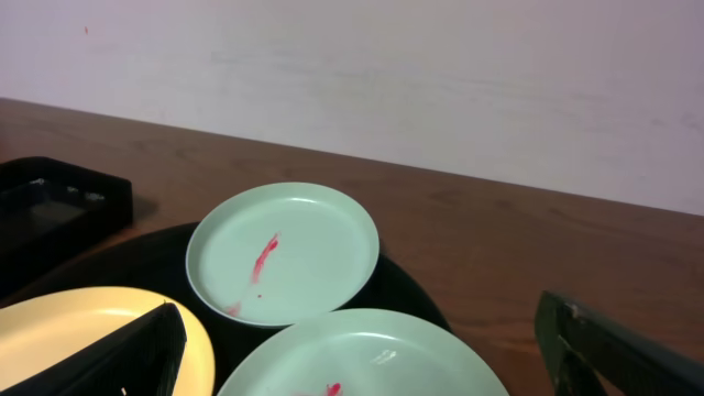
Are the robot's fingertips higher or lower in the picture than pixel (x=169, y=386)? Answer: higher
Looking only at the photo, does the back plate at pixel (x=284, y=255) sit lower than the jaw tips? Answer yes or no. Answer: no
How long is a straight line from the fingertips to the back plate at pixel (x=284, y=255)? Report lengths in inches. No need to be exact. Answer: 10 inches
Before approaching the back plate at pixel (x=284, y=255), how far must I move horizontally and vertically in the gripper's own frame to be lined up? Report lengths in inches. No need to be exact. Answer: 3 inches to the left and 5 inches down
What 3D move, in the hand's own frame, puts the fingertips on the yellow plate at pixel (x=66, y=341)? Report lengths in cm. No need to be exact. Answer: 21 centimeters to the left, 14 centimeters down and 12 centimeters forward
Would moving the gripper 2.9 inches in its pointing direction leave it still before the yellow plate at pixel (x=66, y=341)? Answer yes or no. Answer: yes
